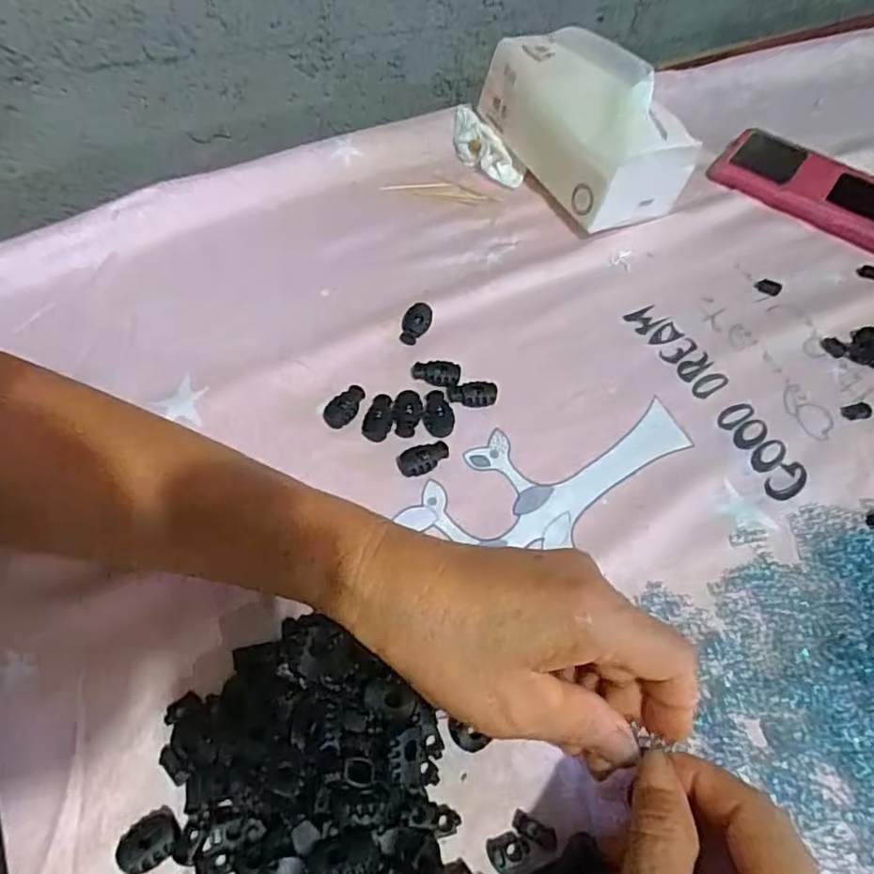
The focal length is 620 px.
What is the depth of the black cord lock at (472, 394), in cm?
37.4
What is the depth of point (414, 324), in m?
0.401
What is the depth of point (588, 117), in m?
0.433
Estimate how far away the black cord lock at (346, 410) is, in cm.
36.4
